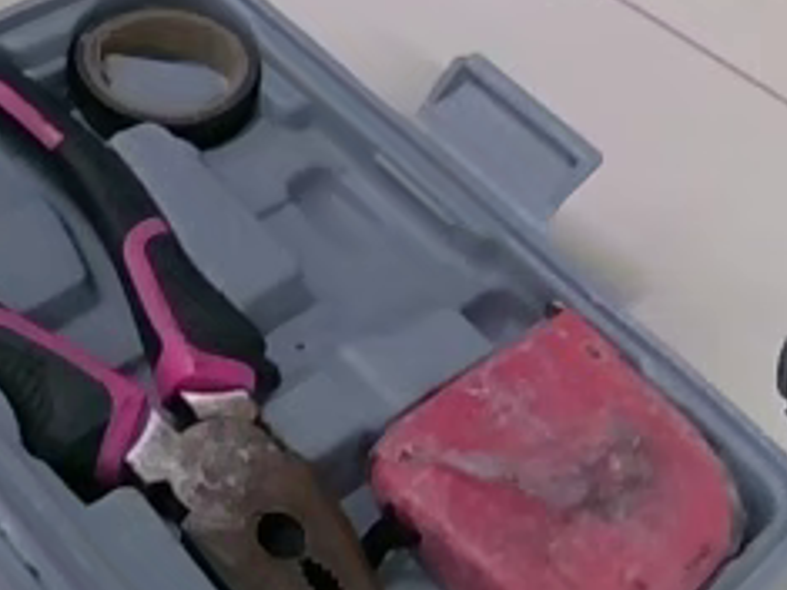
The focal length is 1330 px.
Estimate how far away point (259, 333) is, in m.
0.262
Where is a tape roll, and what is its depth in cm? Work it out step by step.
Pixel: (132, 55)
Edges: (67, 58), (259, 86)
Size in the image = √((259 - 67)² + (86 - 58)²) = 194 px
Physical size ≈ 4.5 cm
Depth = focal length × physical size / size in the image = 1330 × 4.5 / 194 = 30.9 cm
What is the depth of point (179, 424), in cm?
24.9
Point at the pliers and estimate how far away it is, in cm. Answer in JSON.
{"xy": [272, 541], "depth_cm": 23.5}
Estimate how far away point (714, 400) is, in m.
0.250
